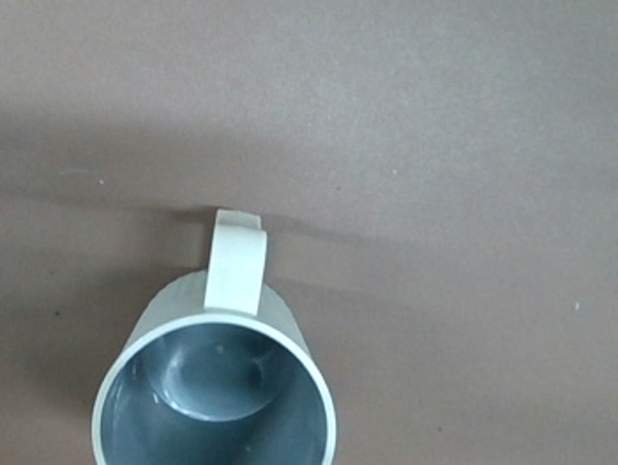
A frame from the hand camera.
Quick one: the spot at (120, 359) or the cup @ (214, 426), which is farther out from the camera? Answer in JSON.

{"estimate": "cup @ (214, 426)"}

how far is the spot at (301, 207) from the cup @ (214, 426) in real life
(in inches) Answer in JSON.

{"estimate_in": 4.4}

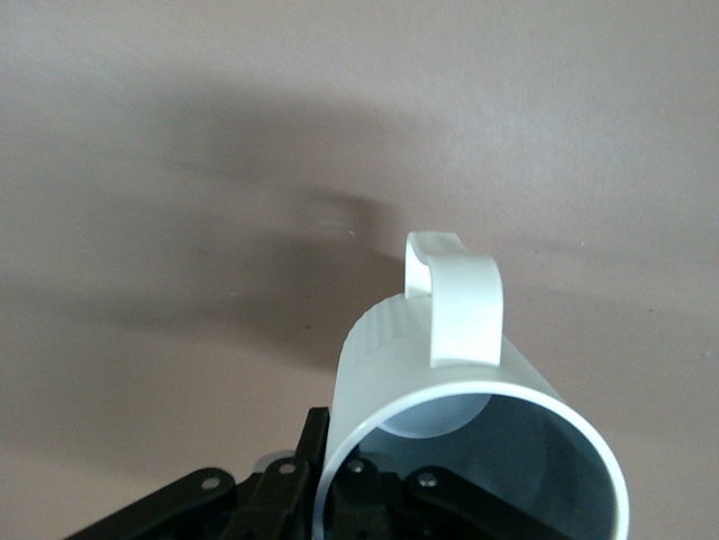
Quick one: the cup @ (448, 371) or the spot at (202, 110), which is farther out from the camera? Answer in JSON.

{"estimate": "spot at (202, 110)"}

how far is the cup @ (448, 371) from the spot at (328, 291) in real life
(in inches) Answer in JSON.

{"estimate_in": 6.1}

